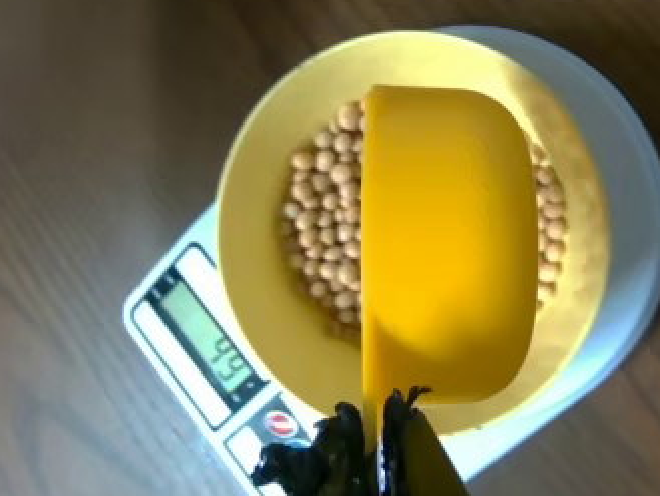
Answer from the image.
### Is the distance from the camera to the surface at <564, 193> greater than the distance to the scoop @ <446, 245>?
yes

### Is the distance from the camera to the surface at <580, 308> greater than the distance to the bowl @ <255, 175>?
no

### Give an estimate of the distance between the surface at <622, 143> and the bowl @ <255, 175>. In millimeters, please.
119 millimeters

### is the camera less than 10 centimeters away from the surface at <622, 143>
no

